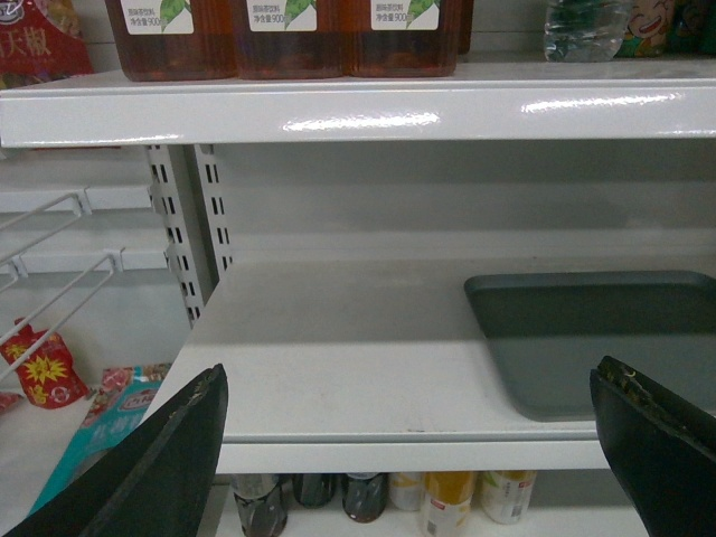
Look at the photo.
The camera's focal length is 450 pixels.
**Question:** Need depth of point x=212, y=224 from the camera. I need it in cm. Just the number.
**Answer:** 68

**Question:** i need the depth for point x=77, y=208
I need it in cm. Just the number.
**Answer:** 63

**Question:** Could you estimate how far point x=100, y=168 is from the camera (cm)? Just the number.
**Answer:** 62

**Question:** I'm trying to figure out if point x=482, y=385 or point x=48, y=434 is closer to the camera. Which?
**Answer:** point x=482, y=385

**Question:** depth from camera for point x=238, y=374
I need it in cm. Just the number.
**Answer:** 48

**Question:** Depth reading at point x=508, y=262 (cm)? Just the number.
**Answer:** 67

